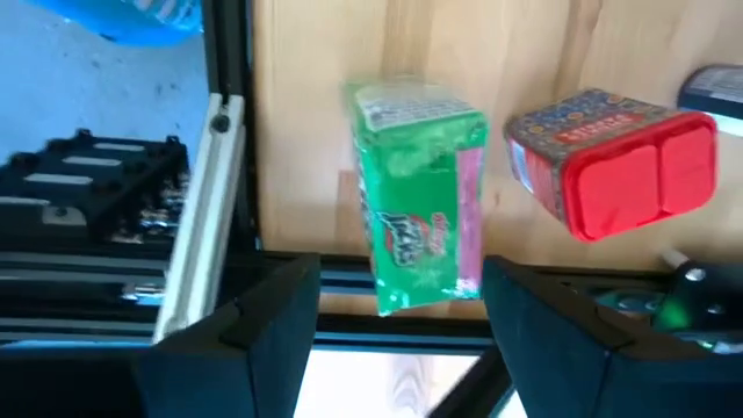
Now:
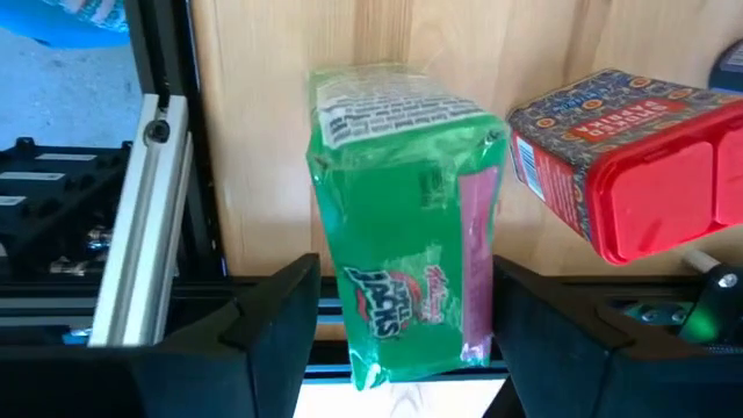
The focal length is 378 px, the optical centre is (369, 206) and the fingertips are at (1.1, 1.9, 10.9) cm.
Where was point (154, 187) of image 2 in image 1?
[217, 170]
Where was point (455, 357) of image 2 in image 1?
[453, 286]
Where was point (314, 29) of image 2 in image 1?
[350, 48]
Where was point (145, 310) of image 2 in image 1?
[205, 282]
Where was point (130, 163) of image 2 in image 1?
[199, 149]
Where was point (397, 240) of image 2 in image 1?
[414, 194]
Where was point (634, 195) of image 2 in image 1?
[597, 185]
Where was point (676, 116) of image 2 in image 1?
[633, 126]
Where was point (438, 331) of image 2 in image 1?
[442, 263]
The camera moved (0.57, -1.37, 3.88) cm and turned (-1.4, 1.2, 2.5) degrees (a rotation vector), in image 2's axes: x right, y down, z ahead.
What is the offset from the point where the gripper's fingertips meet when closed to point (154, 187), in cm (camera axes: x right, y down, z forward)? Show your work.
In image 1: (217, 170)
Lens distortion: small
Without the rotation = (217, 170) rotated by (1.4, -1.2, -2.5) degrees = (206, 167)
Parallax in x = 206 - 154 = 52 px
Pixels from centre = 206 - 369 = -163 px
Depth = (focal length × move right - pixels from centre × move ahead) / parallax = (378 × 0.57 - (-163) × 3.88) / 52 = (215.46 - (-632.44)) / 52 = 847.9 / 52 = 16.3 cm
Right of the camera = (x - centre x) × depth / focal length = (154 - 369) × 16.3 / 378 = -9.3 cm
Down from the camera = (y - centre y) × depth / focal length = (187 - 206) × 16.3 / 378 = -0.8 cm
From the fingertips = (right, down, depth) - fingertips = (-9.3, -0.8, 16.3) - (1.1, 1.9, 10.9) = (-10.4, -2.7, 5.4) cm
Between the fingers? no
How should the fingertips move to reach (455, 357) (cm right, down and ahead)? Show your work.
In image 1: (453, 286)
Lens distortion: small
Without the rotation = (453, 286) rotated by (1.4, -1.2, -2.5) degrees = (448, 273)
Parallax in y = 273 - 357 = -84 px
Pixels from centre = 273 - 206 = 67 px
Depth = (focal length × move down - pixels from centre × move ahead) / parallax = (378 × (-1.37) - 67 × 3.88) / (-84) = (-517.86 - 259.96) / (-84) = -777.82 / (-84) = 9.3 cm
Right of the camera = (x - centre x) × depth / focal length = (455 - 369) × 9.3 / 378 = 2.1 cm
Down from the camera = (y - centre y) × depth / focal length = (357 - 206) × 9.3 / 378 = 3.7 cm
From the fingertips = (right, down, depth) - fingertips = (2.1, 3.7, 9.3) - (1.1, 1.9, 10.9) = (1.0, 1.8, -1.6) cm
Between the fingers? maybe
